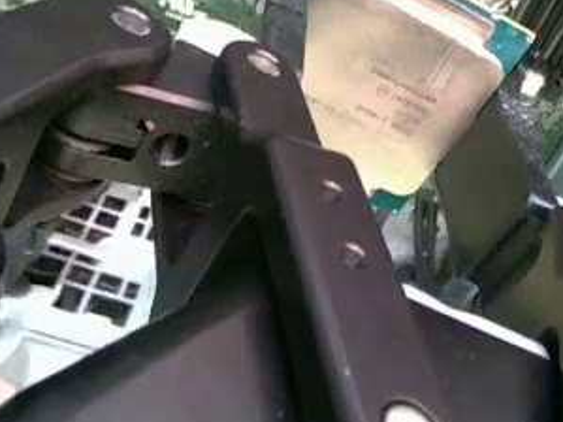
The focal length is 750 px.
nearer of the cpu located at column 398, row 68 and pixel column 339, row 283: pixel column 339, row 283
pixel column 149, row 400 camera distance: 64 millimeters
depth at pixel column 475, row 172: 142 millimeters
Euclidean distance the cpu located at column 398, row 68 to pixel column 123, row 419: 98 millimeters
